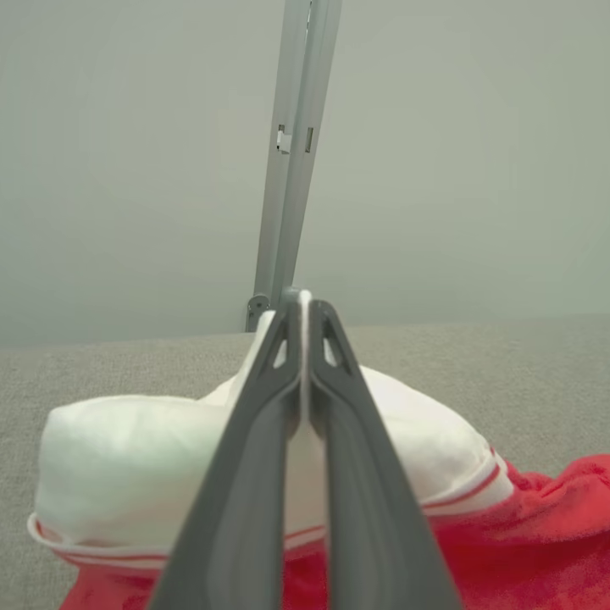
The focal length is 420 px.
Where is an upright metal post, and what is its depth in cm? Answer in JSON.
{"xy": [292, 169], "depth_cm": 60.1}
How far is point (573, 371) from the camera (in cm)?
38.4
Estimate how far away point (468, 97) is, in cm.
62.3
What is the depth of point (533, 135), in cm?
69.0
